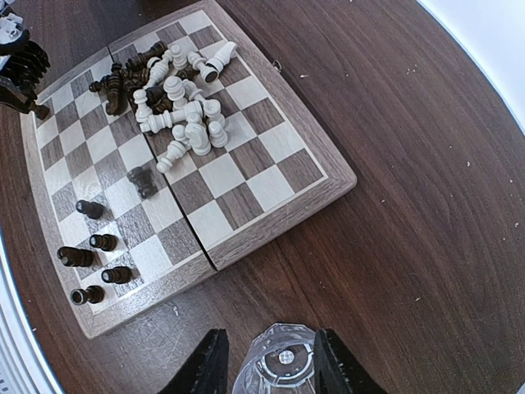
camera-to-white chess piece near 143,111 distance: 21.7 centimetres
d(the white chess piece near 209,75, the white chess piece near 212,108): 5.1 centimetres
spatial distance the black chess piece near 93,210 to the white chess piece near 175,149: 9.2 centimetres
